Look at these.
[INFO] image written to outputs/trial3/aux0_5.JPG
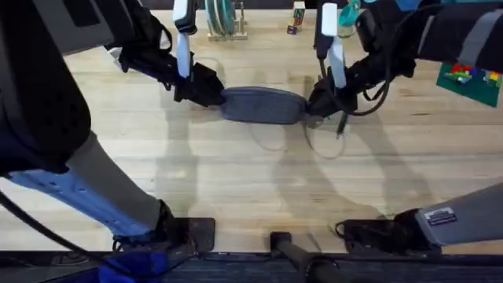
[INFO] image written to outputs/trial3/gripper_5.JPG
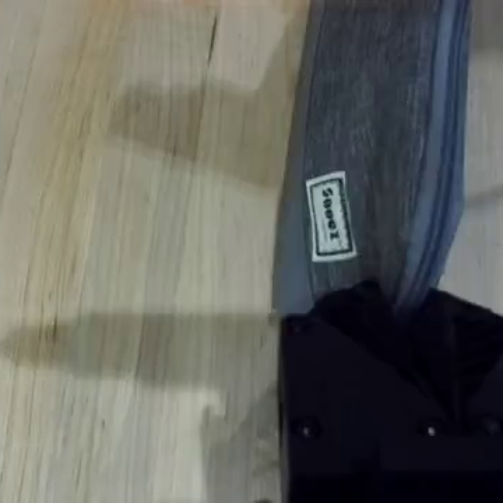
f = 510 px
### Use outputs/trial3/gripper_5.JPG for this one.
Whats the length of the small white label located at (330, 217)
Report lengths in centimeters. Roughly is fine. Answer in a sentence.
It's about 4 cm long.

